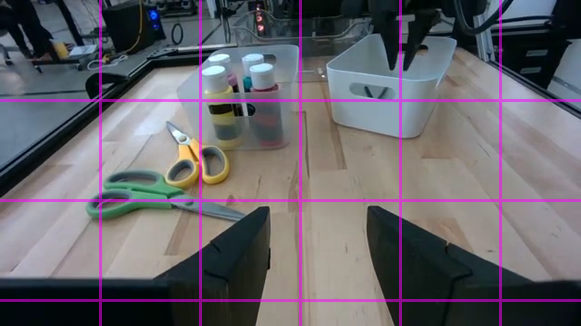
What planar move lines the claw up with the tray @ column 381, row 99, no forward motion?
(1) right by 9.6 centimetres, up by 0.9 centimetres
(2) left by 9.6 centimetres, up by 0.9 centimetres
1
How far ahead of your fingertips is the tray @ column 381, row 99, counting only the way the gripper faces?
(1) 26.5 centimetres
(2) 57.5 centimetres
1
